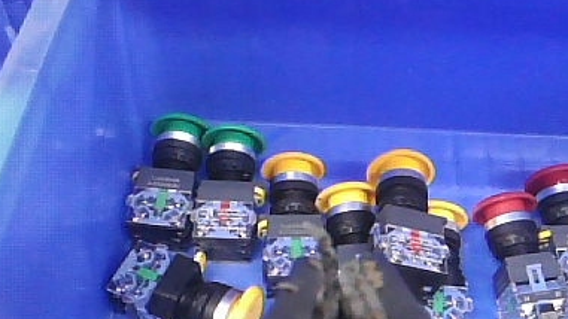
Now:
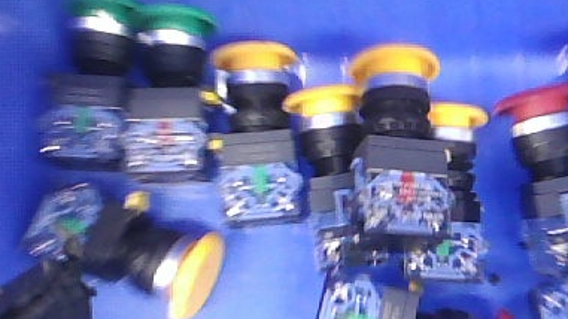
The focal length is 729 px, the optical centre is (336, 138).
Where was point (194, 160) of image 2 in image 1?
[246, 233]
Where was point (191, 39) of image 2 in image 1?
[247, 149]
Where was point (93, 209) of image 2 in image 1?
[165, 263]
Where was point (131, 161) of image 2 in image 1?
[198, 230]
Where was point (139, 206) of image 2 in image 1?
[200, 264]
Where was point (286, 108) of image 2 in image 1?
[318, 201]
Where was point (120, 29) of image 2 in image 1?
[194, 140]
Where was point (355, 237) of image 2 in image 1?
hidden
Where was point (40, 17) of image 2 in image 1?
[138, 127]
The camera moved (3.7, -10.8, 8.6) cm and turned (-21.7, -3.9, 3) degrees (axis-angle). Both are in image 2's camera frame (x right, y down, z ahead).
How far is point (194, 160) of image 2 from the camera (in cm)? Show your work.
Match in image 1: (246, 233)
Lens distortion: small
With the camera's turn undone = (246, 233) rotated by (21.7, 3.9, -3) degrees = (293, -44)
Disparity in y = -44 − 160 = -204 px
Pixels from centre = -44 − 138 = -182 px
Depth = (focal length × move down − pixels from centre × move ahead) / disparity = (729 × (-10.8) − (-182) × 8.6) / (-204) = (-7873.2 − (-1565.2)) / (-204) = -6308 / (-204) = 30.9 cm
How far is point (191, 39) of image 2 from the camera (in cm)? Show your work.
Match in image 1: (247, 149)
Lens distortion: small
With the camera's turn undone = (247, 149) rotated by (21.7, 3.9, -3) degrees = (286, -135)
Disparity in y = -135 − 39 = -174 px
Pixels from centre = -135 − 138 = -273 px
Depth = (focal length × move down − pixels from centre × move ahead) / disparity = (729 × (-10.8) − (-273) × 8.6) / (-174) = (-7873.2 − (-2347.8)) / (-174) = -5525.4 / (-174) = 31.8 cm
